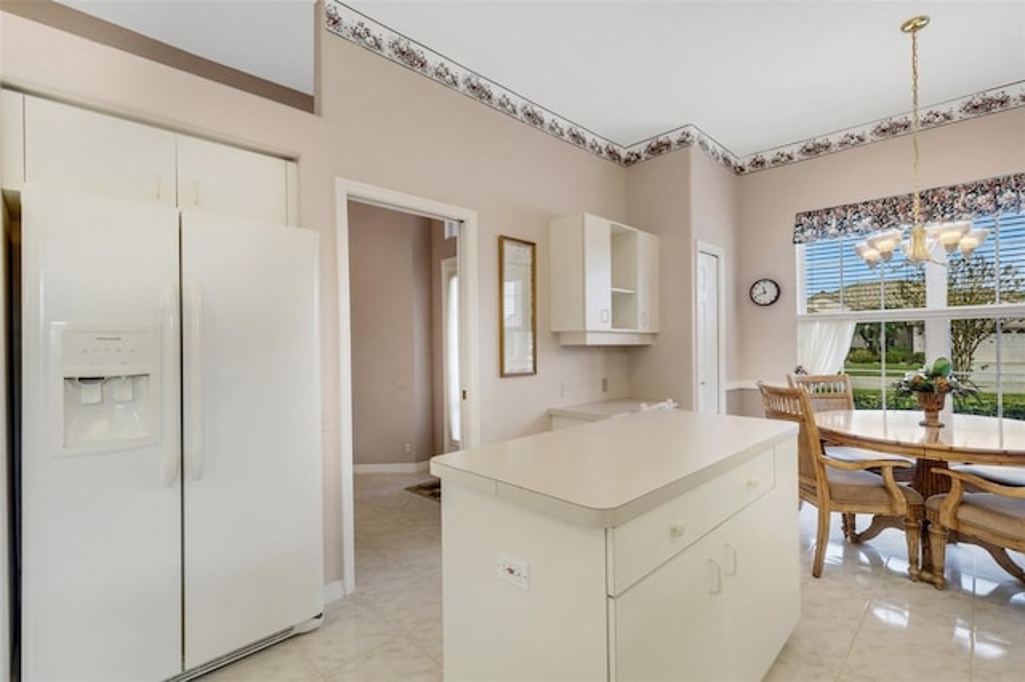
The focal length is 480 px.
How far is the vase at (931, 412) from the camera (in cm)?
273.0
